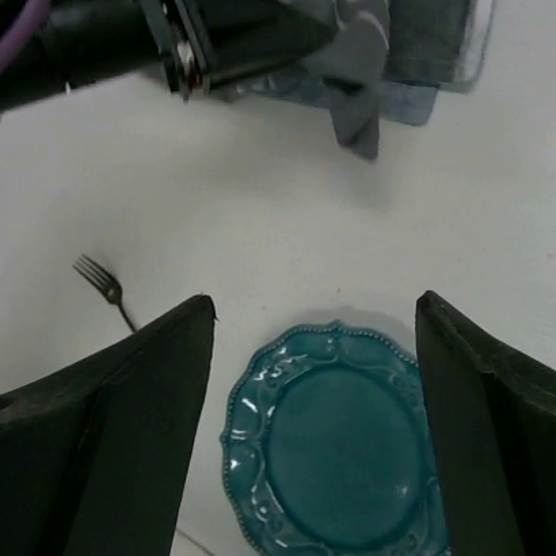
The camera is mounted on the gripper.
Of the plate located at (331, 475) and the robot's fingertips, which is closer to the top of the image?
the robot's fingertips
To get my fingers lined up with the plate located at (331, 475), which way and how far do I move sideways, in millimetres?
5 millimeters to the right
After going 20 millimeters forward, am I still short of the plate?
yes
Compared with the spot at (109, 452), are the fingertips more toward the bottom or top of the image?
top
